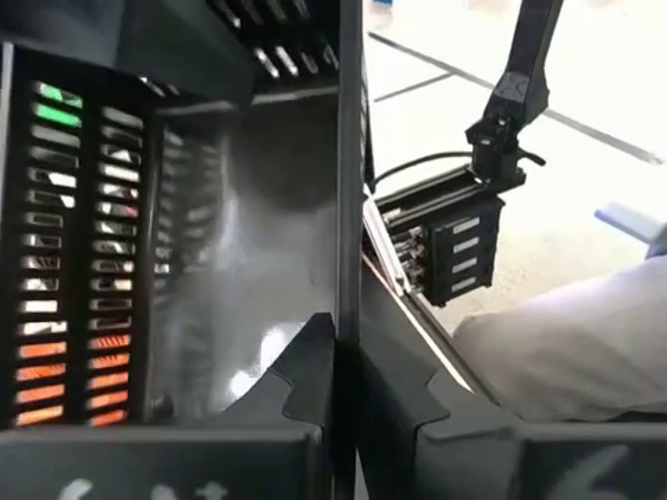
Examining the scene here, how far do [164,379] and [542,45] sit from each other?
0.577m

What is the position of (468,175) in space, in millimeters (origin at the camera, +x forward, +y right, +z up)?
(725, 210, 117)

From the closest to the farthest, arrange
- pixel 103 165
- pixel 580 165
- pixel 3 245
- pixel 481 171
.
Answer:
pixel 3 245 < pixel 103 165 < pixel 481 171 < pixel 580 165

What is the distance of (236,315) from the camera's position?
18.6 cm

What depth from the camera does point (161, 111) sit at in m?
0.203

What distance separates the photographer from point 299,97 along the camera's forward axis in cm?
18.7

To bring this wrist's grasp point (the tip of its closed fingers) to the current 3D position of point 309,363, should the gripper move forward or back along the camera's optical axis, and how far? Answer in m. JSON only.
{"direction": "back", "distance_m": 0.033}

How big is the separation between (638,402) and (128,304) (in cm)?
77.6

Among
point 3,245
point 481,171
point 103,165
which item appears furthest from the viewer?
point 481,171

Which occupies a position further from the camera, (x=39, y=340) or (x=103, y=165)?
(x=103, y=165)

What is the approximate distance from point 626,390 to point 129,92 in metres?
0.785

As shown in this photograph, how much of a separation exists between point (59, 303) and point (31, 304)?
1.0 centimetres

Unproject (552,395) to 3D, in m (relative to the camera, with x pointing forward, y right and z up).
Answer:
(0.723, 0.339, -0.226)

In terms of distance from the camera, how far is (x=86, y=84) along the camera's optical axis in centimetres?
17.8

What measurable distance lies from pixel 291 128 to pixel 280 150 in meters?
0.010

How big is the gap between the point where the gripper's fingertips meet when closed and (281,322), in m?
0.074

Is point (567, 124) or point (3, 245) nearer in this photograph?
point (3, 245)

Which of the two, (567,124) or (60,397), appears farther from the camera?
(567,124)

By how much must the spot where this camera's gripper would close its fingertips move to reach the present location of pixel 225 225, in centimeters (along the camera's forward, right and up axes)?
(8.1, -4.8, 3.1)

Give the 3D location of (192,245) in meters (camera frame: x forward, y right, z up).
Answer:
(0.194, -0.062, 0.002)

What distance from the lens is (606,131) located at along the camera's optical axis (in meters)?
2.382

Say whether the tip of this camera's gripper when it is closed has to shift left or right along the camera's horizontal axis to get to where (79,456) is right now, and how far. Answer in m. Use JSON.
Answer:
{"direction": "left", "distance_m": 0.021}

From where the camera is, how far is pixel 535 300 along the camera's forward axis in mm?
776

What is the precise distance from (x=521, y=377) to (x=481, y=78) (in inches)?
108.02

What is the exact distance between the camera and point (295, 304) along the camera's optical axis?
0.588 ft

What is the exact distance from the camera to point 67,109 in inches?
6.77

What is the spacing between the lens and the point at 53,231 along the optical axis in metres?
0.168
